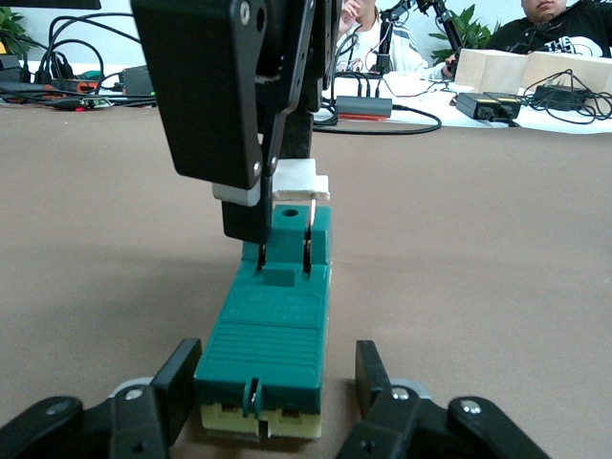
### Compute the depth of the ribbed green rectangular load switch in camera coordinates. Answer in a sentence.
The estimated depth of the ribbed green rectangular load switch from the camera is 124 millimeters.

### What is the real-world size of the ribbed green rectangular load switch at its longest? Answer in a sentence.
At full length, the ribbed green rectangular load switch measures close to 81 millimeters.

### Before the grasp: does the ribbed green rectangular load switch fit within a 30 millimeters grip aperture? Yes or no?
No

